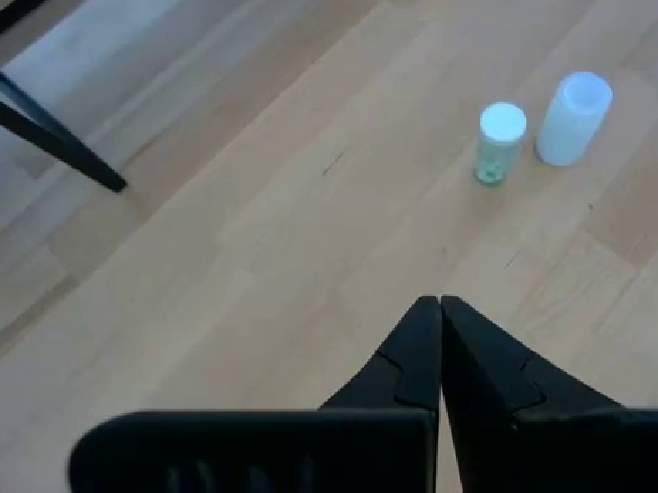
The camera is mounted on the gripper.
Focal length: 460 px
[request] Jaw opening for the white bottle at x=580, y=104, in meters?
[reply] 0.03 meters
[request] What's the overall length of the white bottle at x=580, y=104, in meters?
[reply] 0.06 meters
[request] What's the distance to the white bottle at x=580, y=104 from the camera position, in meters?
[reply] 0.27 meters
